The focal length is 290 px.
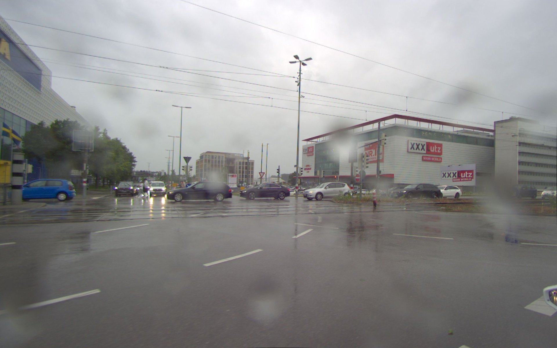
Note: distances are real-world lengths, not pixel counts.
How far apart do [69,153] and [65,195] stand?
109 feet

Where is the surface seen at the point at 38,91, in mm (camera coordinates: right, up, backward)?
(-64929, 21735, -76619)

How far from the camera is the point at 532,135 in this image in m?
13.6

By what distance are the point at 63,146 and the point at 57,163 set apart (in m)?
3.01

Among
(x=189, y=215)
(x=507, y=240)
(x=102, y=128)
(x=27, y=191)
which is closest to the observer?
(x=507, y=240)

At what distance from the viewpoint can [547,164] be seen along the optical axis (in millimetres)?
13296

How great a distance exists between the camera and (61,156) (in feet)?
141

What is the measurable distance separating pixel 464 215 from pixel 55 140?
5143 cm

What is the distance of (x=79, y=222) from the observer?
8317 millimetres

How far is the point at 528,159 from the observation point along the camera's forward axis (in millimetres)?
13733

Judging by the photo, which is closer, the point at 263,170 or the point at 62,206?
the point at 62,206

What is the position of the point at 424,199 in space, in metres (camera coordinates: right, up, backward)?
(11.86, -1.85, -23.61)

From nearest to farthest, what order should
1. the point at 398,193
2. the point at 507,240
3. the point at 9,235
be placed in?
the point at 9,235, the point at 507,240, the point at 398,193

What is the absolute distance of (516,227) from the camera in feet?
45.7

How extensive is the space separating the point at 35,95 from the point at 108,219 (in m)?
90.5

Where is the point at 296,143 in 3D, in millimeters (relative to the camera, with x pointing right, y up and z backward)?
(1655, 3320, -30287)

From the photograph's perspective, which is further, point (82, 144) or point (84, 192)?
point (82, 144)

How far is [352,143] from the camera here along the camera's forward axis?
32056mm

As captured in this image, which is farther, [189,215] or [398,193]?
[189,215]

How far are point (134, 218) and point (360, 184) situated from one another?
1632 cm

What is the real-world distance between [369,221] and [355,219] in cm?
469

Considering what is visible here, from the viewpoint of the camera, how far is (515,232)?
13.8m

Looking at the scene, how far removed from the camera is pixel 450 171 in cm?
6250
